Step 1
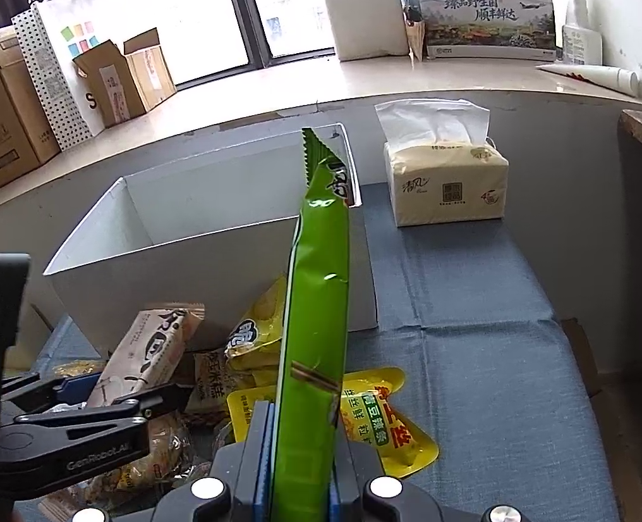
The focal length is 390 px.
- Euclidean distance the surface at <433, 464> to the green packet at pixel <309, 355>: 19.5 centimeters
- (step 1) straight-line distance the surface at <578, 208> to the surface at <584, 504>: 51.5 centimeters
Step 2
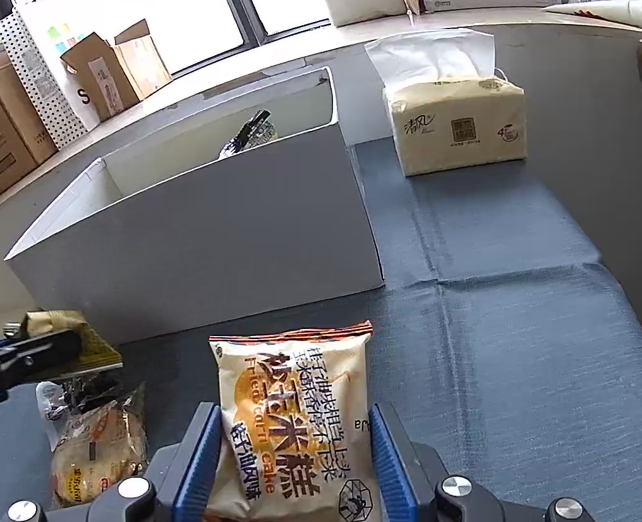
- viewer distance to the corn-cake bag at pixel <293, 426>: 10.6 centimeters
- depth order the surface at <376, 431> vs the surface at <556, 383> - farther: the surface at <556, 383>
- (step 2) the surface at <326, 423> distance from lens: 10.7 centimeters
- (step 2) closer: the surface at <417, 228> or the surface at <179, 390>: the surface at <179, 390>
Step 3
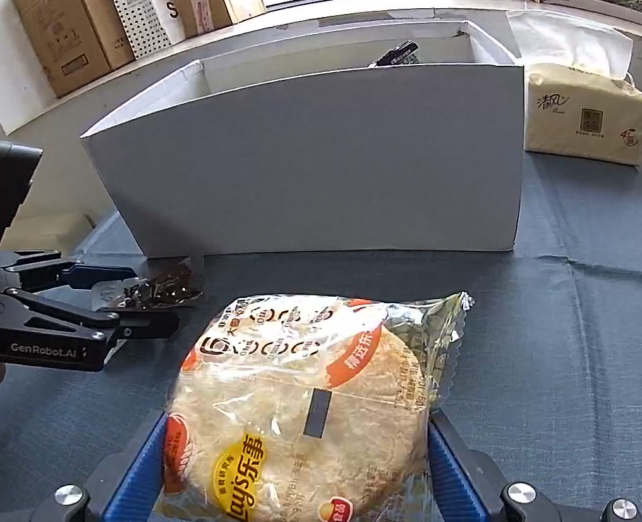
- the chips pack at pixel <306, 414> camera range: 9.2 centimeters
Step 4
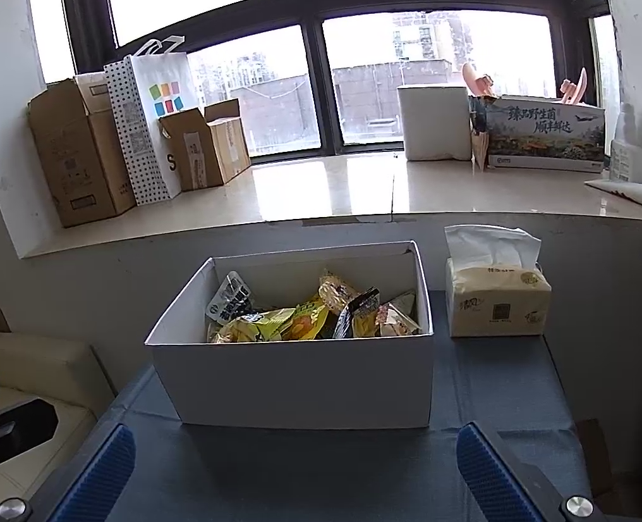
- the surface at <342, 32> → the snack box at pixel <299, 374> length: 99.1 centimeters
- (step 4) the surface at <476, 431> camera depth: 9.8 centimeters
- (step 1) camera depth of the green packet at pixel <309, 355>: 8.5 centimeters
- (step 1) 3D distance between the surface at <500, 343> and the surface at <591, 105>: 43.1 centimeters
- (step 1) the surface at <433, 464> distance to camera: 22.4 centimeters
